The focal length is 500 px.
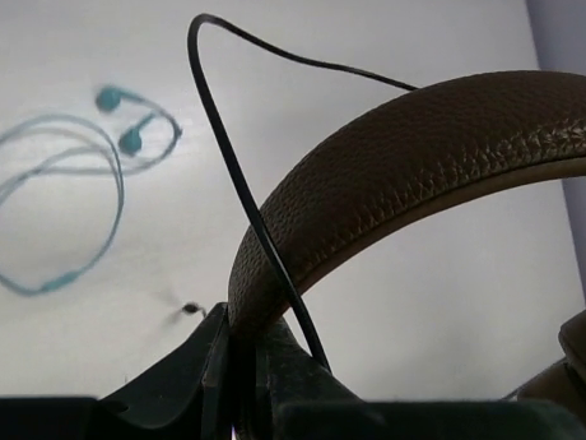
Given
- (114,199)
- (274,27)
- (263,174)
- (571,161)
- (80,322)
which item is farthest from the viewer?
(274,27)

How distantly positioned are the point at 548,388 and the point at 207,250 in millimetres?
287

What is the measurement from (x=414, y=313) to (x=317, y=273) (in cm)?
47.2

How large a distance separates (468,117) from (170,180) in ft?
1.097

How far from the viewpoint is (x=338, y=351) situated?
48.0 centimetres

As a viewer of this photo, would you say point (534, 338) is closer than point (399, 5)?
No

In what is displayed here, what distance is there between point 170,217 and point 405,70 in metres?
0.335

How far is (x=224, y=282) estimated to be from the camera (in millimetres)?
420

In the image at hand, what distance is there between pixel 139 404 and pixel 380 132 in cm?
6.9

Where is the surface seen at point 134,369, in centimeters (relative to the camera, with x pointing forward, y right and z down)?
(36.7, -12.1, 11.4)

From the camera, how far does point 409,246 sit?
0.553 metres

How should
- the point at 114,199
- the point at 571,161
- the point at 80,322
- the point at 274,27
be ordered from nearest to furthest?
1. the point at 571,161
2. the point at 80,322
3. the point at 114,199
4. the point at 274,27

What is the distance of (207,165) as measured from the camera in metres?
0.425

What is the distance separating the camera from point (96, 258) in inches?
14.25

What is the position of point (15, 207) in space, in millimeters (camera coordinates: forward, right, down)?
(335, -192, -9)

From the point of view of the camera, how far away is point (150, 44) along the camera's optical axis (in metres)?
0.410

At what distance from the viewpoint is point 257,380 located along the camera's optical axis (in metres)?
0.087

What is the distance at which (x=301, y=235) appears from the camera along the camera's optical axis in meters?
0.101

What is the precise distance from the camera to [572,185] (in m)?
0.754

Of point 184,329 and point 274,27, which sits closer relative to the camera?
point 184,329

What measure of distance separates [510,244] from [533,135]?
621mm

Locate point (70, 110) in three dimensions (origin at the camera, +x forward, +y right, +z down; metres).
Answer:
(0.366, -0.165, -0.081)
